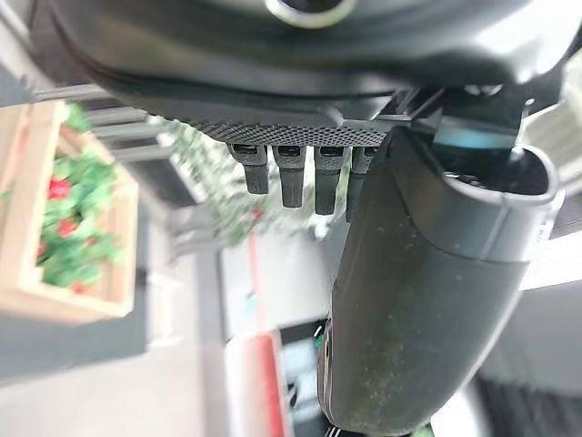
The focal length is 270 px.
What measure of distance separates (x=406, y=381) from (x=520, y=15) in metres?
0.072

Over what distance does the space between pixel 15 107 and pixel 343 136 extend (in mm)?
776

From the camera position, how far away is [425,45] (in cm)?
4.2

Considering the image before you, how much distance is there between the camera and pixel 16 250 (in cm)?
42.4

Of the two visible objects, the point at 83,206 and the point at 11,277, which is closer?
the point at 11,277

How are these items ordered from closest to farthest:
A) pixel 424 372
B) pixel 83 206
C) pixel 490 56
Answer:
pixel 490 56 < pixel 424 372 < pixel 83 206

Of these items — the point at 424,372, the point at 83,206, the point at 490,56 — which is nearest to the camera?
the point at 490,56

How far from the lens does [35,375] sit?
51.2cm

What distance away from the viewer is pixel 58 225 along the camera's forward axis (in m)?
0.532

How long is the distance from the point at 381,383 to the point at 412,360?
0.041 ft

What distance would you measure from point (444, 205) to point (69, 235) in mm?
699

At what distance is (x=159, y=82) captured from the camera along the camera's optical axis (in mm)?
51

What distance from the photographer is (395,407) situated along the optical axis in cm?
7.2

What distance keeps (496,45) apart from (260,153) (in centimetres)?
10.1

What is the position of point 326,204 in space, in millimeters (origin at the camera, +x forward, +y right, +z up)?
(182, 13, 16)

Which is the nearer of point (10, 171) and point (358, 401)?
point (358, 401)

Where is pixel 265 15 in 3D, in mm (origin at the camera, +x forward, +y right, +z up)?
(40, -6, 31)

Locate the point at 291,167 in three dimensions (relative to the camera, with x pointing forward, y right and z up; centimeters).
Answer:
(14.6, -0.8, 3.3)

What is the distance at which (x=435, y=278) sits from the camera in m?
0.051

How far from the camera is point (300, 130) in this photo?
8.3 cm

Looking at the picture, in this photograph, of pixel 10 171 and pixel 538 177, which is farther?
pixel 10 171

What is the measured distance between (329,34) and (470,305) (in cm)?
5.3

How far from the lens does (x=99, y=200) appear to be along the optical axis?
0.630 metres
